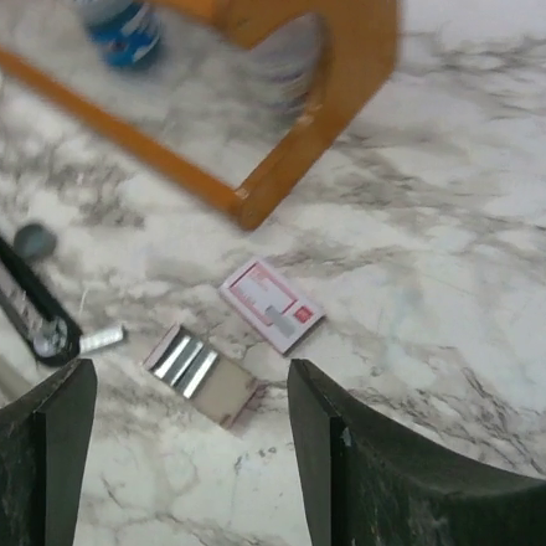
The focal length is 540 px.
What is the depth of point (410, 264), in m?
0.363
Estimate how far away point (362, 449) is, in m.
0.082
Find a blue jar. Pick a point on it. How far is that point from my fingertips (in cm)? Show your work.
Where the fingertips would meet: pixel (193, 369), depth: about 14.9 cm
Blue jar: pixel (112, 25), depth: about 46.2 cm
Ahead = object depth - fingertip depth = 46.2 - 14.9 = 31.3 cm
Right of the fingertips: about -8.2 cm
Down from the fingertips: about -25.7 cm
Distance = sqrt(ahead^2 + right^2 + down^2) = sqrt(31.3^2 + (-8.2)^2 + (-25.7)^2) = 41.3 cm
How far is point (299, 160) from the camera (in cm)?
39.7
